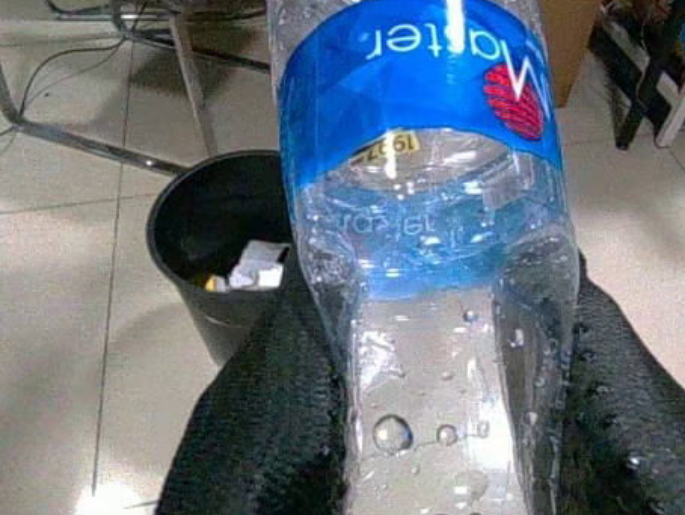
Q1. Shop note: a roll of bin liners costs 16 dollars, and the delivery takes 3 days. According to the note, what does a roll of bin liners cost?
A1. 16 dollars

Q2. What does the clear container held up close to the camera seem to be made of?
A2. Transparent plastic

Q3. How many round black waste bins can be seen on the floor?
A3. There is one round black waste bin on the floor.

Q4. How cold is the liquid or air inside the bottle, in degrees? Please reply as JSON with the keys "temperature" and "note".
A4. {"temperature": null, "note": "The temperature can't be told from a photo."}

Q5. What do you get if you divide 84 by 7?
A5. Dividing 84 by 7 gives 12.

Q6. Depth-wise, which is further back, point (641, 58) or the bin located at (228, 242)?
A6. Point (641, 58) is more distant.

